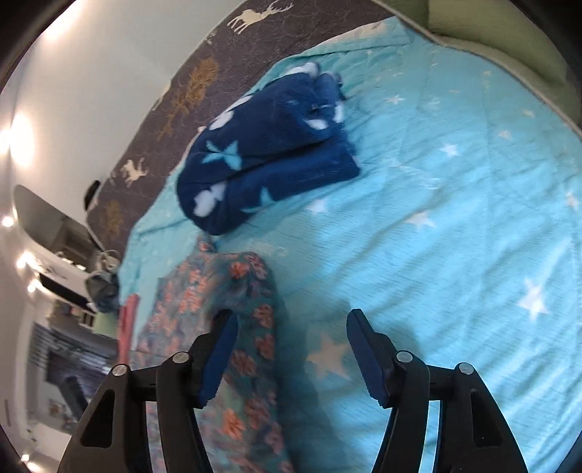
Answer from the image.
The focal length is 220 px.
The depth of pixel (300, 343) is fourteen centimetres.
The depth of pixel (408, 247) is thirteen centimetres.
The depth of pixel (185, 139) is sixty-nine centimetres.
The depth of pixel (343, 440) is nine centimetres.
